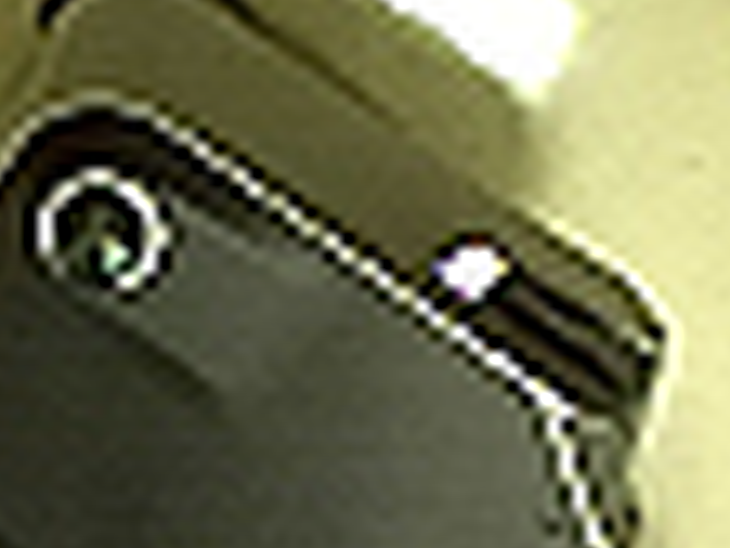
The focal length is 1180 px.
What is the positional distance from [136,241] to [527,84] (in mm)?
350

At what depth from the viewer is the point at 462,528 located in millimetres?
522

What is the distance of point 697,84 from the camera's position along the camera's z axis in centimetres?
75.9

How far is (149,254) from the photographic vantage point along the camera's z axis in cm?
48.5

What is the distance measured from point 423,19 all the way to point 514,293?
25.9 cm

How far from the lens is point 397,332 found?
0.493 m

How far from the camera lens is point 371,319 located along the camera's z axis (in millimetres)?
492

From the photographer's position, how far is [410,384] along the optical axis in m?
0.501

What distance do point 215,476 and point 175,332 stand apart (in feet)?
0.236

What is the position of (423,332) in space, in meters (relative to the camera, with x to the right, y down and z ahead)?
(0.022, 0.024, 0.492)

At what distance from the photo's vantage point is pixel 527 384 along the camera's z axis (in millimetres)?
496

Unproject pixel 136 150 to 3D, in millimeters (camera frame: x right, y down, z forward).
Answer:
(-93, -51, 472)

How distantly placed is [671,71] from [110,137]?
407mm

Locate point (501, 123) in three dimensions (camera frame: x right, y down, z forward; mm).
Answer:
(83, -94, 767)

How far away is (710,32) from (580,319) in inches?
10.67

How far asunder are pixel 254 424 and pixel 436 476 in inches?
3.18

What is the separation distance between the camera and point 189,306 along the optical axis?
49.6cm

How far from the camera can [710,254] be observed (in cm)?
80.3
